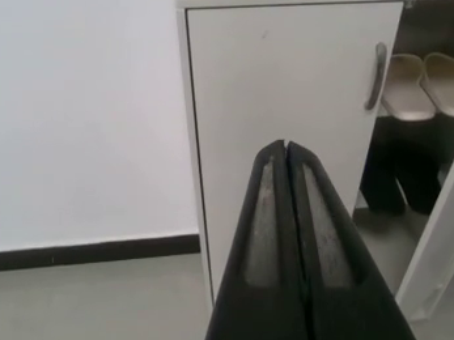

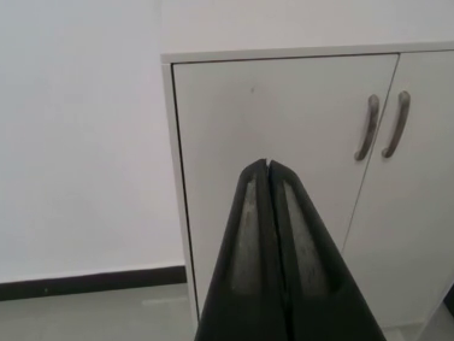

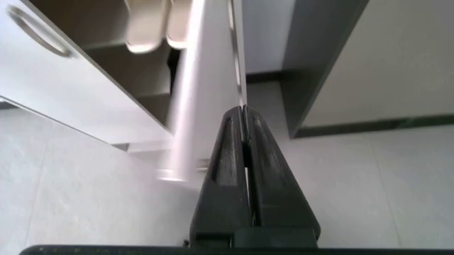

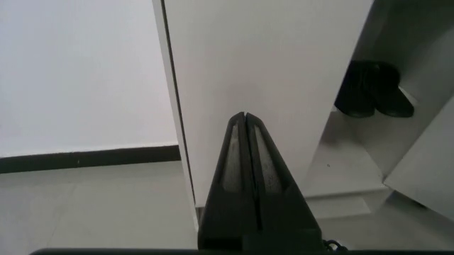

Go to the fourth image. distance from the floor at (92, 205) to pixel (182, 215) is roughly 252 mm
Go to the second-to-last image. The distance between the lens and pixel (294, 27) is 787 mm.
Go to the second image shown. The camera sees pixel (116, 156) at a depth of 740 mm.
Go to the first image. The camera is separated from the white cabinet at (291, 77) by 478 mm.
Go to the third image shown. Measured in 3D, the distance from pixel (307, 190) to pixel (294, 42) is 586 mm.
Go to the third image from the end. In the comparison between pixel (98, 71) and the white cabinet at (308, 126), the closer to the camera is the white cabinet at (308, 126).
